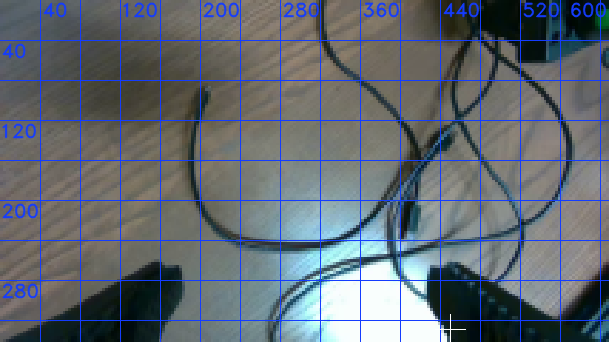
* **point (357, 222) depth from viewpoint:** 0.312 m
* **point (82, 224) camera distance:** 0.265 m
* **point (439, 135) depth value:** 0.332 m
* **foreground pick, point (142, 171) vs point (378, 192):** Point (142, 171)
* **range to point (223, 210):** 0.288 m
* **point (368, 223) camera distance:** 0.314 m
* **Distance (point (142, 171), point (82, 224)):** 0.067 m
